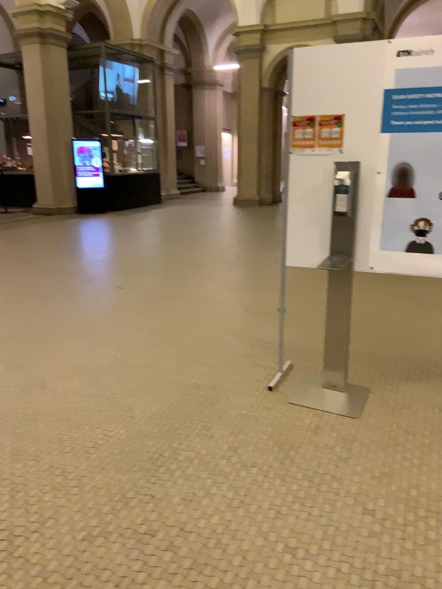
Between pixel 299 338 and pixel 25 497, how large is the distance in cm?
231

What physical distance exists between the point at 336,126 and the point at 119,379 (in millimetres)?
1997

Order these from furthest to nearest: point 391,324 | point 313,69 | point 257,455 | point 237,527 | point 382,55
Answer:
point 391,324, point 313,69, point 382,55, point 257,455, point 237,527

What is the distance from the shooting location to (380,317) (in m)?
4.28

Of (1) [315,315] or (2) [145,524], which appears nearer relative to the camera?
(2) [145,524]

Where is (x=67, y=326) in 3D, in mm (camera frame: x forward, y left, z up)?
(4070, 1277, -322)

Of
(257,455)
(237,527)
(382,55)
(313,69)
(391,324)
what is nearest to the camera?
(237,527)

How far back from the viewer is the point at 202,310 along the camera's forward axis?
4449mm

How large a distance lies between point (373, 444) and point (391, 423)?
0.25m

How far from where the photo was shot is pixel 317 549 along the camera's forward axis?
176cm

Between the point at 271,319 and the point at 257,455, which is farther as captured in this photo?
the point at 271,319

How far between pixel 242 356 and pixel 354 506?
160 cm

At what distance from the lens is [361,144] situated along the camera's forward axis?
2.62 m

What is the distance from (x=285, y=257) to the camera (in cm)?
293

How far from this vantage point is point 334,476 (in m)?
2.16

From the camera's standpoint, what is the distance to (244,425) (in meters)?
2.59

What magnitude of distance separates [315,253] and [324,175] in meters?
0.45

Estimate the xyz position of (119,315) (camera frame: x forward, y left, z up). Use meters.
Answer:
(4.34, 0.89, -0.24)

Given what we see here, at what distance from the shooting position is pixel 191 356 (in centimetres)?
349

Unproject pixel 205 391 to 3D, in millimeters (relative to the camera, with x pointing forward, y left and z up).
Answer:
(2980, 92, -629)

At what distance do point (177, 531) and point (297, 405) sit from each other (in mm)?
1154

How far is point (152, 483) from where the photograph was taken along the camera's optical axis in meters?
2.13

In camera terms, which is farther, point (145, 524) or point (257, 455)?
point (257, 455)
